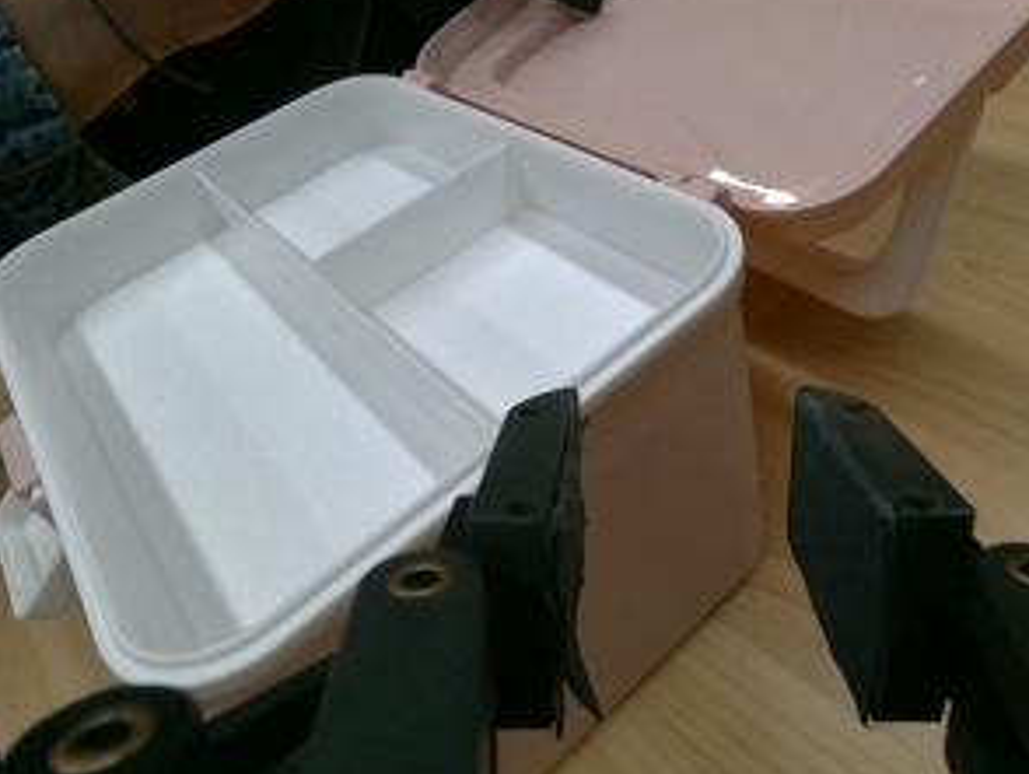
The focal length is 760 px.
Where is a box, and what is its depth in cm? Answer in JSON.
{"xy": [278, 330], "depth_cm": 23.8}
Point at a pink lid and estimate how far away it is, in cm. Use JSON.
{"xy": [768, 85], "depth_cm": 25.9}
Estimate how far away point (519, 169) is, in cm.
24.5
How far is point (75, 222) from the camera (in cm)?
25.6
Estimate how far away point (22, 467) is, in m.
0.179
